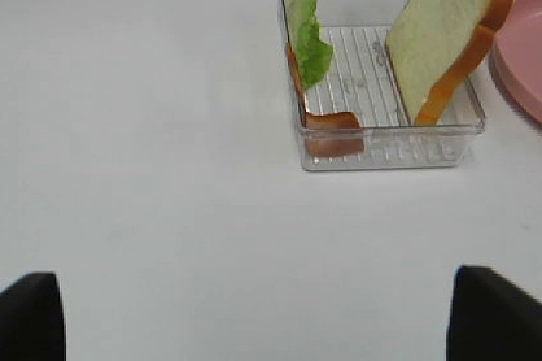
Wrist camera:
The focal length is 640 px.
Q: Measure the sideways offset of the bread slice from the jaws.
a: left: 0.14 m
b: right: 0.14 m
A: b
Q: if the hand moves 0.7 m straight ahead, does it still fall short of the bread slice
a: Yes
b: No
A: b
